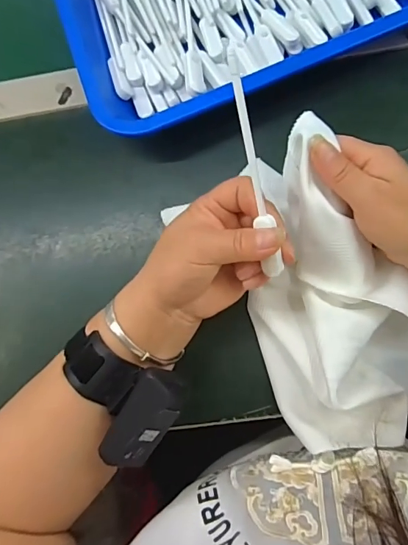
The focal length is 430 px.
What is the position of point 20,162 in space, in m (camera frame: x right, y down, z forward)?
(-0.166, -0.106, 0.433)

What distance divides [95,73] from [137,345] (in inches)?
9.37

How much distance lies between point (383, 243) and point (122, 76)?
0.268 meters

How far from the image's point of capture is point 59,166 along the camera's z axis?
42.3 centimetres

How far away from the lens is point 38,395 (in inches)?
12.93

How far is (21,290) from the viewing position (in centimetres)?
41.4

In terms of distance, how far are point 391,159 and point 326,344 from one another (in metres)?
0.136

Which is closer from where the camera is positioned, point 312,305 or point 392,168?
point 392,168

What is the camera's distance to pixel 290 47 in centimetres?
35.2

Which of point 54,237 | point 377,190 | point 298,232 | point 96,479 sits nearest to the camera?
point 377,190

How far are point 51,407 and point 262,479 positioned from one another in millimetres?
155

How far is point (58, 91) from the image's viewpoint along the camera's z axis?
0.427m

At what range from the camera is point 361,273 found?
292 mm

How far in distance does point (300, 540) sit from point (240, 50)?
1.219 feet

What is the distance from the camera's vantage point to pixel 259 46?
1.169 ft

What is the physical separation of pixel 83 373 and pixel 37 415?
0.047m

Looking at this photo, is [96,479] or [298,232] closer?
[298,232]

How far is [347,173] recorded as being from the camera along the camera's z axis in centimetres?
26.4

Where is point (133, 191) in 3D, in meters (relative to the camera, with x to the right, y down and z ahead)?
(-0.058, -0.075, 0.398)

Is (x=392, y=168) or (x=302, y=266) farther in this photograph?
(x=302, y=266)

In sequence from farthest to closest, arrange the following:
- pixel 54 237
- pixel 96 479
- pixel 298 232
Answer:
pixel 54 237 → pixel 96 479 → pixel 298 232

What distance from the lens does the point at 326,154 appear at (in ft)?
0.881

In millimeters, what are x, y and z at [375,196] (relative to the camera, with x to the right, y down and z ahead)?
(112, -50, 258)
